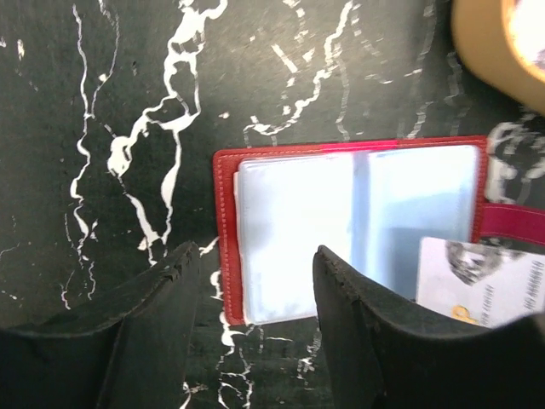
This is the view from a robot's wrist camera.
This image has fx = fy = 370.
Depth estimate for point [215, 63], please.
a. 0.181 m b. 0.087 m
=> a. 0.181 m
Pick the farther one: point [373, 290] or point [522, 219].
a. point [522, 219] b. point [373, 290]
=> a. point [522, 219]
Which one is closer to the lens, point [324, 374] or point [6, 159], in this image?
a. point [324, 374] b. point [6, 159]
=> b. point [6, 159]
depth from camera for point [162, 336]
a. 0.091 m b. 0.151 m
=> a. 0.091 m
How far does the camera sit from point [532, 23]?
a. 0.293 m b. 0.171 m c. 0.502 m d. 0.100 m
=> b. 0.171 m
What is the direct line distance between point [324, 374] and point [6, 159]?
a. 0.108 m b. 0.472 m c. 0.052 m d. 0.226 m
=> d. 0.226 m
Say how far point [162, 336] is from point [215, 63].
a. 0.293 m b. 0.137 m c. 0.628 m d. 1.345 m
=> b. 0.137 m
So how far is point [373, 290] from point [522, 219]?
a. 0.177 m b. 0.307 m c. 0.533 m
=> a. 0.177 m
